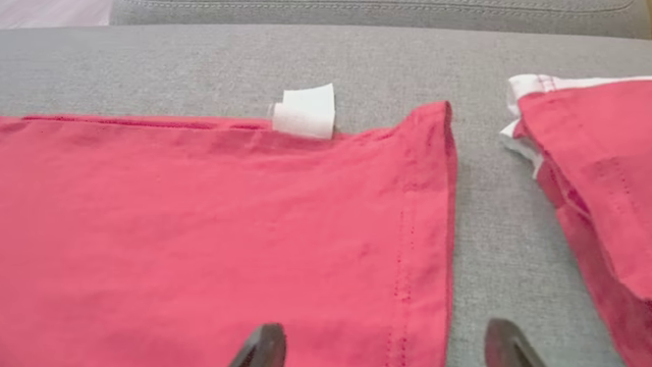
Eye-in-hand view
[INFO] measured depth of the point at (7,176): 0.22 meters.
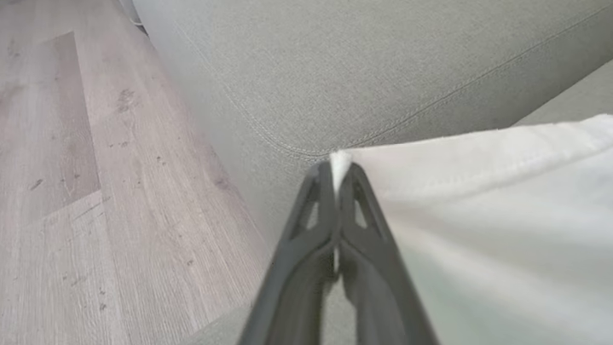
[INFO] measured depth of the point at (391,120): 0.42 meters.
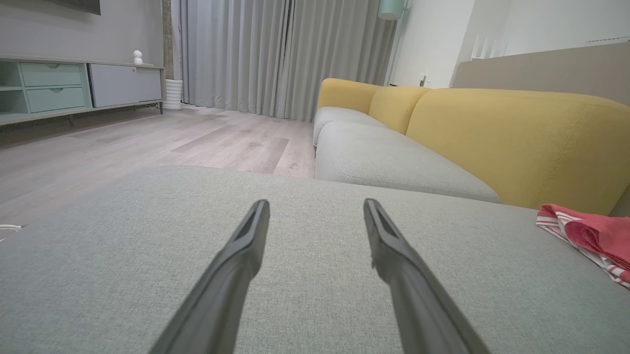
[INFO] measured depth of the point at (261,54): 3.41 meters.
